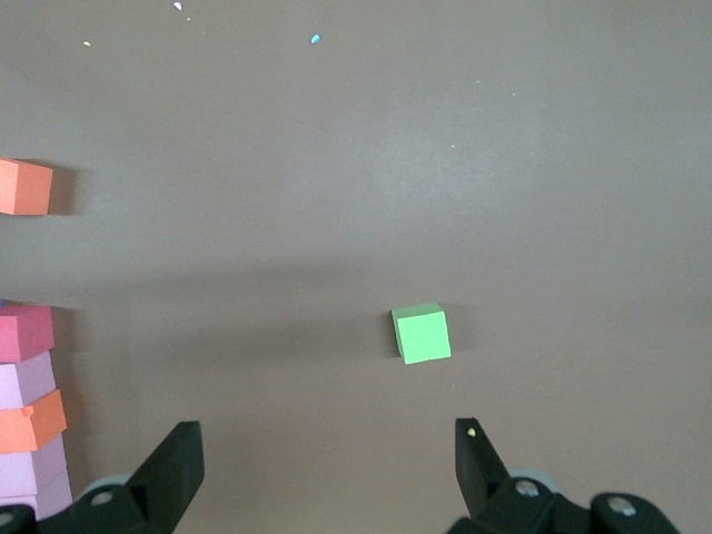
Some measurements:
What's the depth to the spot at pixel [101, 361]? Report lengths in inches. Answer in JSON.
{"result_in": 23.5}
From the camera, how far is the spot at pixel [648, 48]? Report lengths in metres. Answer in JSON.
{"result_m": 0.550}
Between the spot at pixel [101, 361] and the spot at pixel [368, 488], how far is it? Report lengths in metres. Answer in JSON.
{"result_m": 0.421}
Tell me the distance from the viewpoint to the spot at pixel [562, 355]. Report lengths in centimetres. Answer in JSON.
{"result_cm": 60.1}
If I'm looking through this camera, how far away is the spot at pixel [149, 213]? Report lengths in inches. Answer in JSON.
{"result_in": 22.5}
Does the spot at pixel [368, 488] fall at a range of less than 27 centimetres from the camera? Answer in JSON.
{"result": false}
